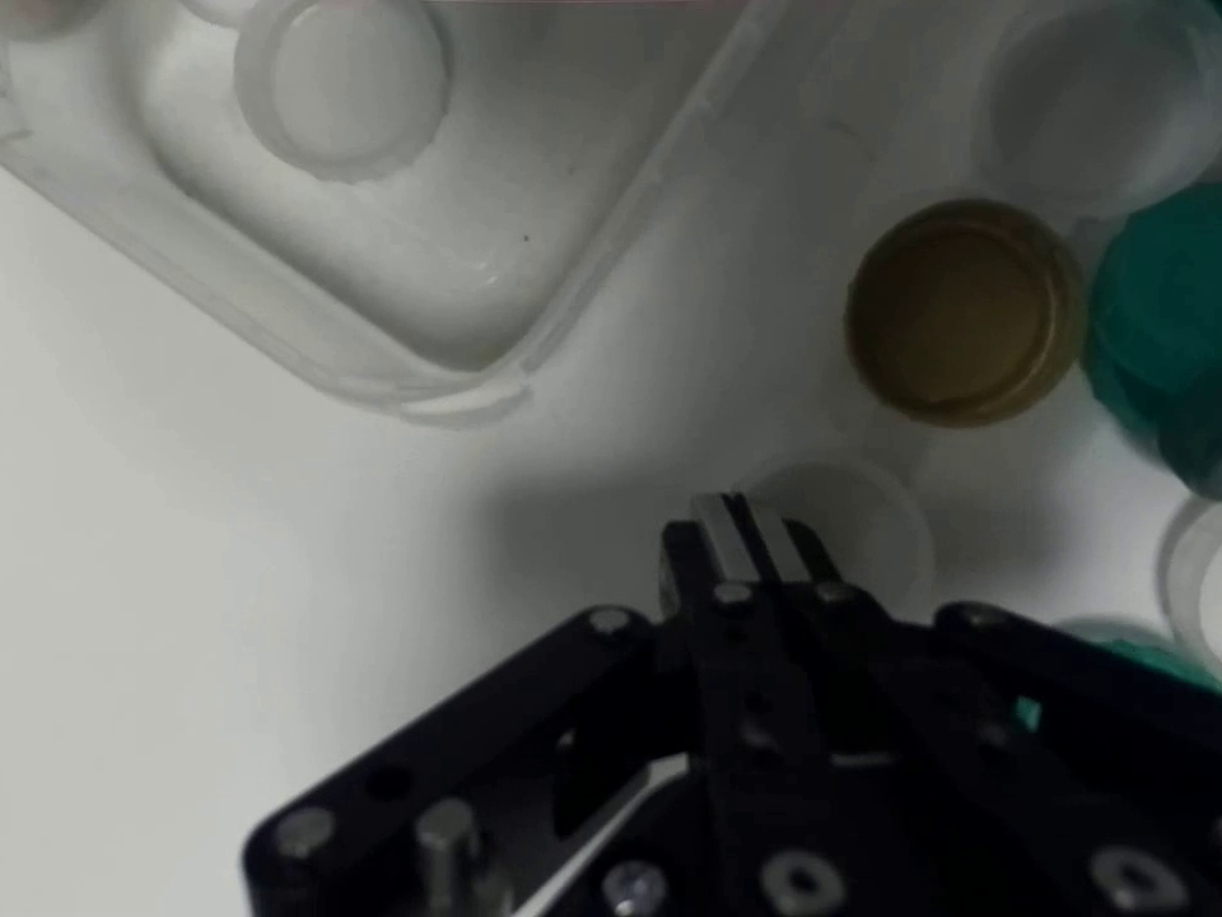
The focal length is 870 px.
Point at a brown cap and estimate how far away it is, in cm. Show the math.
Position in the image: (965, 312)
Opposite edges: (845, 313), (1083, 313)
Apparent size = 1083 - 845 = 238 px
Real size: about 4.1 cm
Depth = focal length * real size / apparent size = 870 * 4.1 / 238 = 15.0 cm
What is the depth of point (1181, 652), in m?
0.160
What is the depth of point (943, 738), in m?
0.089
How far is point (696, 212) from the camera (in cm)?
16.8
